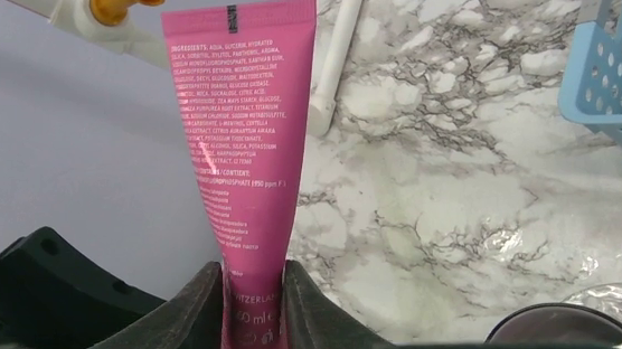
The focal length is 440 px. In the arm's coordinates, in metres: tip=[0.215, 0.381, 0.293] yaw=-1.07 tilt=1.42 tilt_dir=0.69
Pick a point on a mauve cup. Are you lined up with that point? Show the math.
Mauve cup: pixel (542, 323)
Spot straight below the gripper: (510, 334)
Offset right in the image ≈ 0.012 m
Offset up in the image ≈ 0.006 m
Image right, in the arm's axes = (cos(yaw), sin(yaw)) = (cos(-1.07), sin(-1.07)) = (0.480, -0.877)
Image up, in the arm's axes = (-sin(yaw), cos(yaw)) = (0.877, 0.480)
Move = offset right × image right + offset up × image up = 0.012 × (0.480, -0.877) + 0.006 × (0.877, 0.480) = (0.011, -0.008) m
Target = tip + move = (0.215, 0.381) + (0.011, -0.008) = (0.226, 0.373) m
Distance to move = √(0.011² + (-0.008)²) = 0.014 m
Lined up (within 0.02 m)? 0.014 < 0.02, so yes
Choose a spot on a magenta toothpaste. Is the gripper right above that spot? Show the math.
Magenta toothpaste: pixel (241, 58)
Spot straight below the gripper: (510, 334)
Offset right in the image ≈ 0.043 m, ignoring height (the point only appears left of the landing spot because of the viewpoint)
Offset up in the image ≈ 0.041 m
Image right, in the arm's axes = (cos(yaw), sin(yaw)) = (cos(-1.07), sin(-1.07)) = (0.480, -0.877)
Image up, in the arm's axes = (-sin(yaw), cos(yaw)) = (0.877, 0.480)
Move = offset right × image right + offset up × image up = 0.043 × (0.480, -0.877) + 0.041 × (0.877, 0.480) = (0.057, -0.018) m
Target = tip + move = (0.215, 0.381) + (0.057, -0.018) = (0.272, 0.363) m
Distance to move = √(0.057² + (-0.018)²) = 0.060 m
Lined up (within 0.02 m)? 0.060 ≥ 0.02, so no
